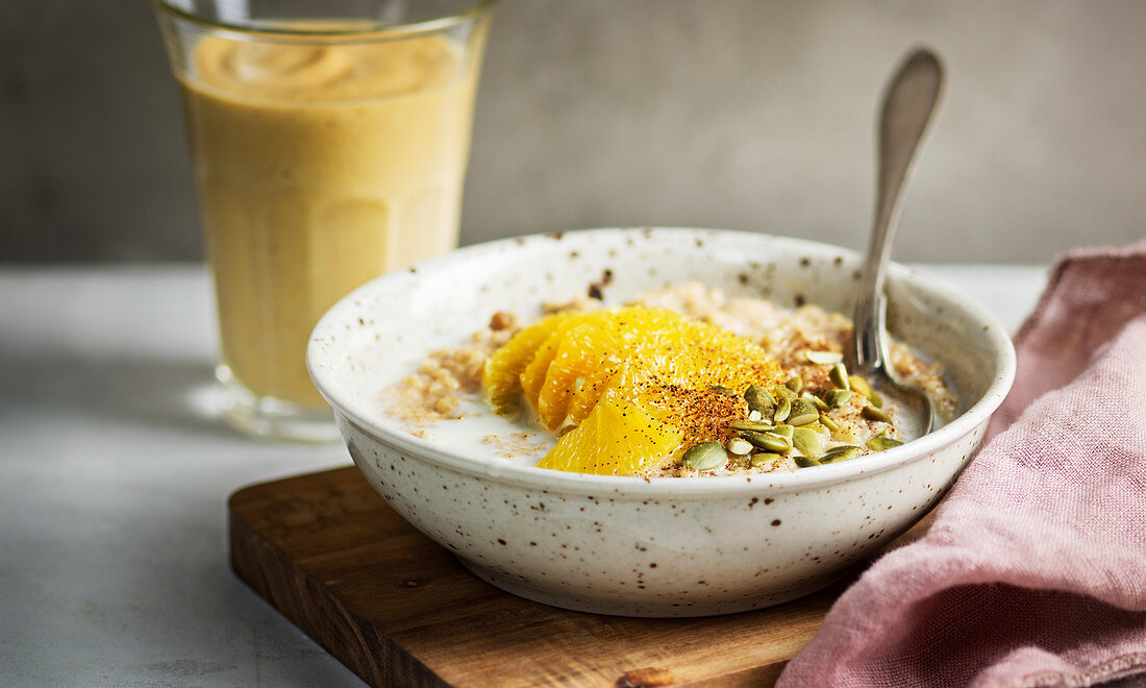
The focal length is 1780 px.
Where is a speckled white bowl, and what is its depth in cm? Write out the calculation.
Location: (645, 515)
Endpoints: (319, 389), (972, 451)
Size in the image = √((972 − 319)² + (451 − 389)²) = 656 px
True size ≈ 14.4 cm
Distance from the camera = focal length × true size / size in the image = 1780 × 14.4 / 656 = 39.1 cm
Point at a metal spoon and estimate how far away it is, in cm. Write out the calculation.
Location: (893, 175)
Endpoints: (879, 389), (914, 52)
Size in the image = √((914 − 879)² + (389 − 52)²) = 339 px
True size ≈ 9.4 cm
Distance from the camera = focal length × true size / size in the image = 1780 × 9.4 / 339 = 49.4 cm
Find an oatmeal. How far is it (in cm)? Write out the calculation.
Location: (671, 385)
Endpoints: (404, 379), (950, 393)
Size in the image = √((950 − 404)² + (393 − 379)²) = 546 px
True size ≈ 12.9 cm
Distance from the camera = focal length × true size / size in the image = 1780 × 12.9 / 546 = 42.1 cm
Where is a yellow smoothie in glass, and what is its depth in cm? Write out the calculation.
Location: (321, 181)
Endpoints: (231, 374), (393, 41)
Size in the image = √((393 − 231)² + (374 − 41)²) = 370 px
True size ≈ 11.0 cm
Distance from the camera = focal length × true size / size in the image = 1780 × 11.0 / 370 = 52.9 cm
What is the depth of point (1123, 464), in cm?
40.8
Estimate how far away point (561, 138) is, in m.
0.71
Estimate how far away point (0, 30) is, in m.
0.65
